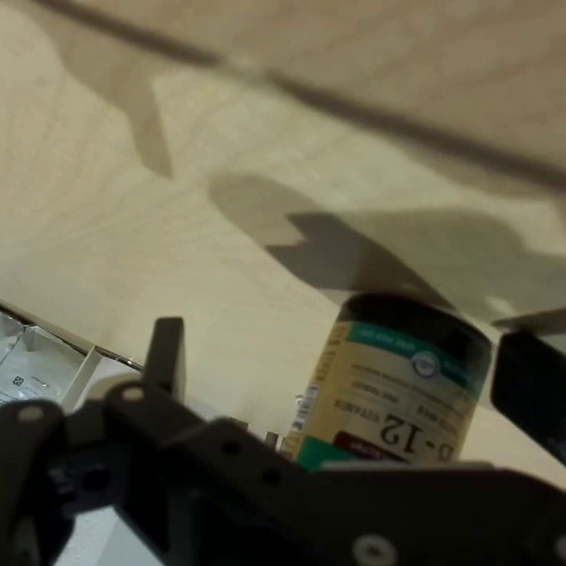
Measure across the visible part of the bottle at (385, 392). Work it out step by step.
Actual size: about 4.3 cm
Endpoints: (316, 365), (469, 427)
Apparent size = sqrt((469 - 316)^2 + (427 - 365)^2) = 165 px
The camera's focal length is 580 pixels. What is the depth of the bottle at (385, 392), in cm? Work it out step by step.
Distance from the camera = focal length * actual size / apparent size = 580 * 4.3 / 165 = 15.1 cm
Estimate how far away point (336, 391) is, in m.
0.154
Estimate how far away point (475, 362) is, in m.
0.156
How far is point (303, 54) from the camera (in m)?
0.097
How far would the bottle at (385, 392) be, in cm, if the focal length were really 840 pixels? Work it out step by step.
Distance from the camera = focal length * actual size / apparent size = 840 * 4.3 / 165 = 21.9 cm
